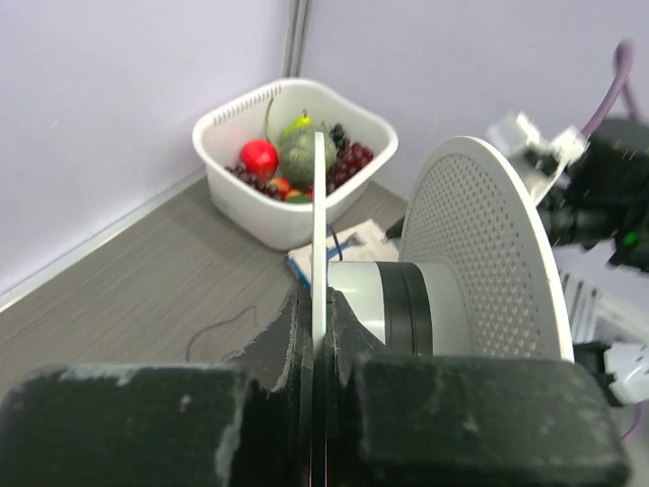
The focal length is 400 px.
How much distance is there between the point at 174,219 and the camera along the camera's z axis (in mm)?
731

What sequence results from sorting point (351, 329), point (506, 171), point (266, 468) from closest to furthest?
point (266, 468) → point (351, 329) → point (506, 171)

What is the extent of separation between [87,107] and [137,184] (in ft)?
0.598

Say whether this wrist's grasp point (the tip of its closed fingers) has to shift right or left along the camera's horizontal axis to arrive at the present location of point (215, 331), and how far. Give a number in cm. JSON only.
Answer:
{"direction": "left", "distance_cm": 16.6}

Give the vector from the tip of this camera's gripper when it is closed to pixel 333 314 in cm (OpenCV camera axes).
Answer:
(0.5, 0.1, -3.9)

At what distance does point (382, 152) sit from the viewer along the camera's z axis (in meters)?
0.732

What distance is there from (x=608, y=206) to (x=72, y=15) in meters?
0.618

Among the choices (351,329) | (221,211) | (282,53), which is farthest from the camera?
(282,53)

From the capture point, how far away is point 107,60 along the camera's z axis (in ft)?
1.771

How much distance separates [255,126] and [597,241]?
634 millimetres

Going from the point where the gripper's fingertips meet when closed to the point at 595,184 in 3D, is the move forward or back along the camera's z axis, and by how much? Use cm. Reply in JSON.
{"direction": "forward", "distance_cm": 18.4}

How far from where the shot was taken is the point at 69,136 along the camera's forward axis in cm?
55.3

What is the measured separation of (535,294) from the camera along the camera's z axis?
115mm

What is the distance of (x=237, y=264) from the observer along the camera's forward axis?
2.289ft

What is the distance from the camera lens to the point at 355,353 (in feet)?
0.272

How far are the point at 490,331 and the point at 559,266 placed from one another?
82.3cm

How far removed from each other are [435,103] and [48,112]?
25.23 inches

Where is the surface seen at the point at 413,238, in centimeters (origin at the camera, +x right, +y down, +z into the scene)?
(5.2, -0.4, 23.4)

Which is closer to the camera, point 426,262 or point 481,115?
point 426,262

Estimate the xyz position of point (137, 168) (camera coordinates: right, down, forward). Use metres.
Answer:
(-0.330, -0.134, 0.695)

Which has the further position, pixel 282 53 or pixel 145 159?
pixel 282 53

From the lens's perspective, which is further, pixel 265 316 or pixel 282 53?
pixel 282 53

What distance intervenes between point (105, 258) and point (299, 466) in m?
0.681

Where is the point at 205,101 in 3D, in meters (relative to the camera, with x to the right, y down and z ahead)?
(-0.227, -0.271, 0.749)

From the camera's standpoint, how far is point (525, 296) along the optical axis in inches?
4.74

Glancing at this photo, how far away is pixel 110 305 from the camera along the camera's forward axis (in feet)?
1.987

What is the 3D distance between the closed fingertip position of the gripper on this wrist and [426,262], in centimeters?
8.5
